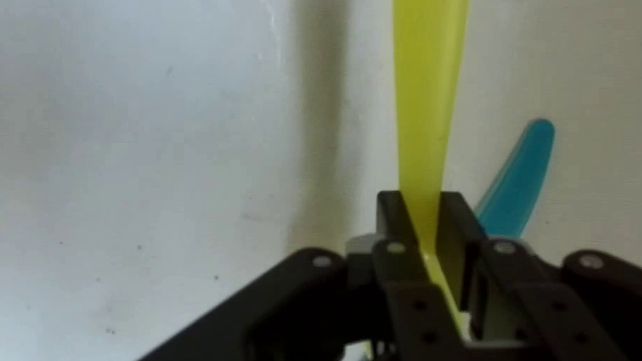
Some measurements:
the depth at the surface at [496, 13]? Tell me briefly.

Estimated at 19.8 cm.

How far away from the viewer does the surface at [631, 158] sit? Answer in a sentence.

I'd estimate 22.1 cm.

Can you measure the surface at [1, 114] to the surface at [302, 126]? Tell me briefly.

Approximately 11.2 cm.

